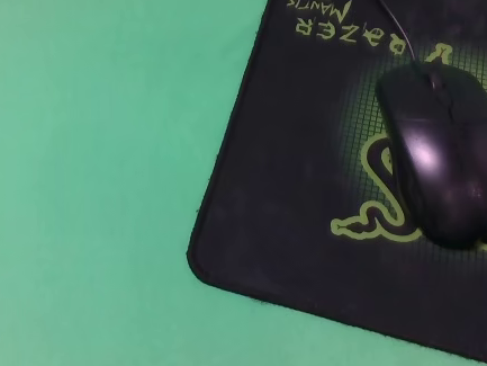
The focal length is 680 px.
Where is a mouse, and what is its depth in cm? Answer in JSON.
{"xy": [440, 153], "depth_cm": 35.9}
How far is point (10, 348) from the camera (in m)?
0.346
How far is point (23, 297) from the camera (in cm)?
36.3
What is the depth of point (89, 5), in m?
0.472
